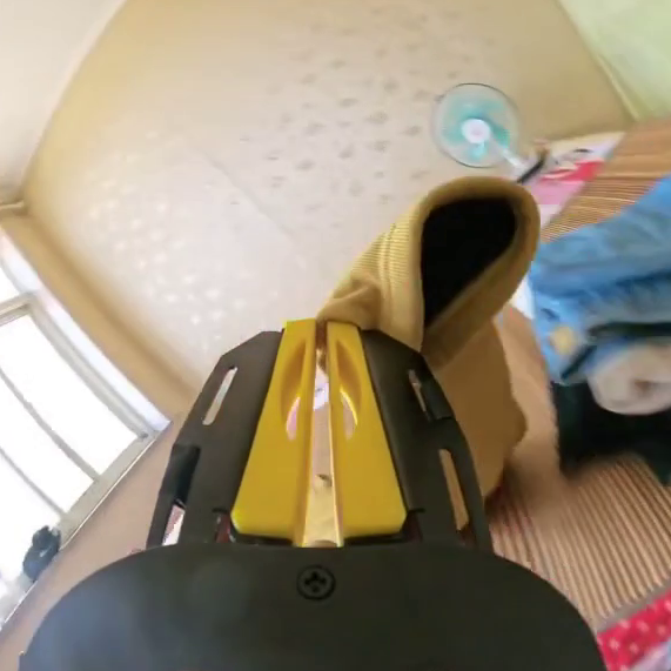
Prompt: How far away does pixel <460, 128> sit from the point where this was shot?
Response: Estimated at 121.1 cm.

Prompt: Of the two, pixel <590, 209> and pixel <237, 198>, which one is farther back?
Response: Pixel <237, 198> is further away.

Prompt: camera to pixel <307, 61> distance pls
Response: The depth is 134.5 cm.

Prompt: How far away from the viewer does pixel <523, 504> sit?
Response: The camera is 35.3 cm from pixel <523, 504>.

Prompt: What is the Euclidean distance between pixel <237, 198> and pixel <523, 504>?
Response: Best guess: 180.7 cm.

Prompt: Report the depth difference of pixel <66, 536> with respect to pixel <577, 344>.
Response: Close to 90.2 cm.

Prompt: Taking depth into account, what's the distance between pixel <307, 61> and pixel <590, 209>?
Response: Best guess: 150.2 cm.

